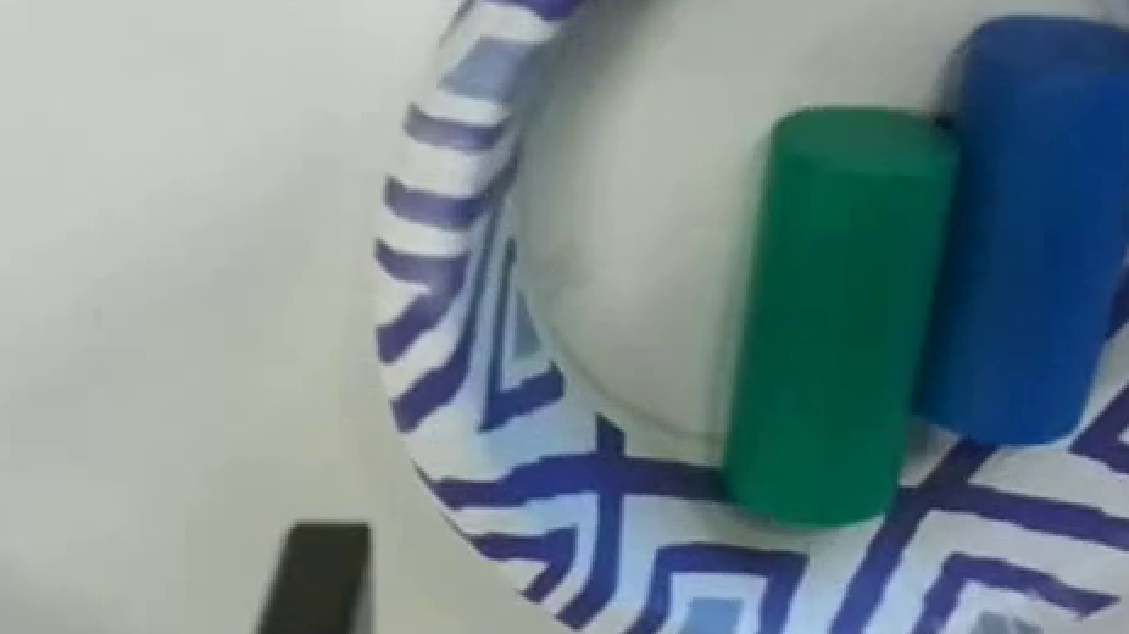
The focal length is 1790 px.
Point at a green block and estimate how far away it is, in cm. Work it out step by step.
Position in the image: (859, 157)
Edge pixels: (805, 525), (869, 108)
Size in pixels = √((869 − 805)² + (525 − 108)²) = 422 px
Physical size ≈ 6.7 cm
Distance from the camera = focal length × physical size / size in pixels = 1790 × 6.7 / 422 = 28.4 cm
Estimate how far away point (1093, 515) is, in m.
0.300
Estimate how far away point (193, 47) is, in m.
0.255
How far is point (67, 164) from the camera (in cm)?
26.1
